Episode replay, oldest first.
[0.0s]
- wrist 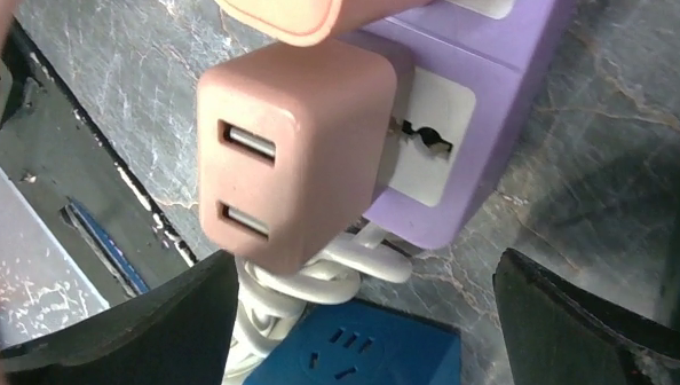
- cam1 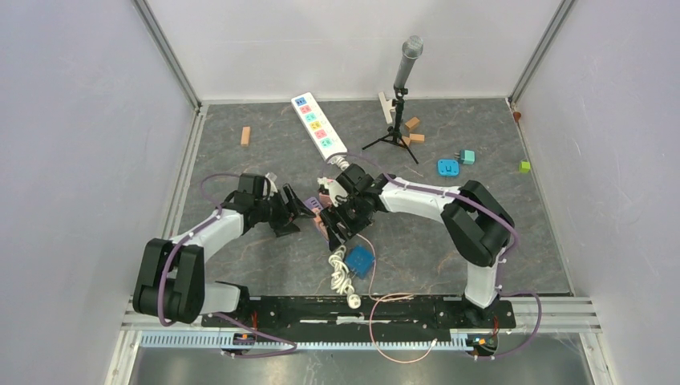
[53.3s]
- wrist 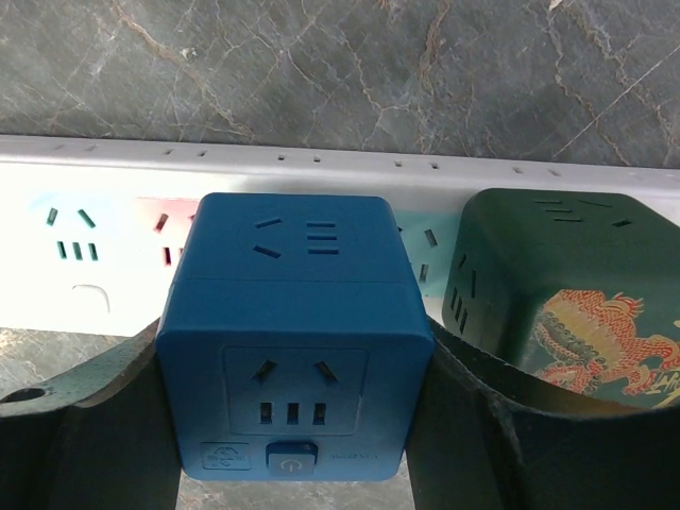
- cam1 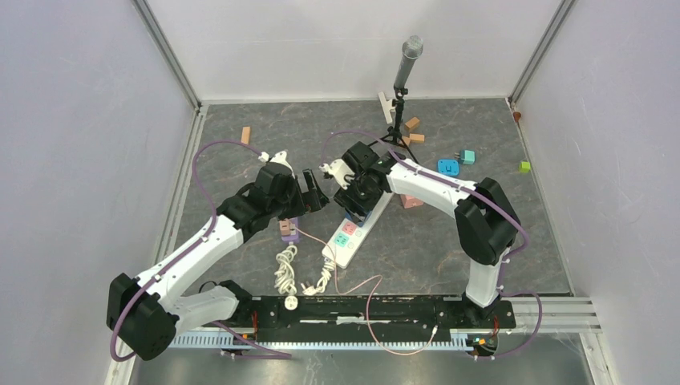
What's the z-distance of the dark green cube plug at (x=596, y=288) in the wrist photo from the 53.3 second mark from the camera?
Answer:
11.2cm
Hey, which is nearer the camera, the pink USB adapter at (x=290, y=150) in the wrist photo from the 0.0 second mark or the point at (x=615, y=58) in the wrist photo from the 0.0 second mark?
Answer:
the pink USB adapter at (x=290, y=150) in the wrist photo from the 0.0 second mark
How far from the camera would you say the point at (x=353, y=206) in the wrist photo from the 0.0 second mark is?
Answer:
11.0cm
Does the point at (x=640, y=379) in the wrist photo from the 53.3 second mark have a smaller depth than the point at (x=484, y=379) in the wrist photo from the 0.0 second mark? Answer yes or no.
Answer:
yes
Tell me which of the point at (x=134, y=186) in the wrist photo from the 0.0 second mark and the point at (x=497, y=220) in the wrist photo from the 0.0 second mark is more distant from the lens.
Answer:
the point at (x=134, y=186) in the wrist photo from the 0.0 second mark
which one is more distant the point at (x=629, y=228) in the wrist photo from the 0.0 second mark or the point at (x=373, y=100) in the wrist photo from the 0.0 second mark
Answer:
the point at (x=629, y=228) in the wrist photo from the 0.0 second mark
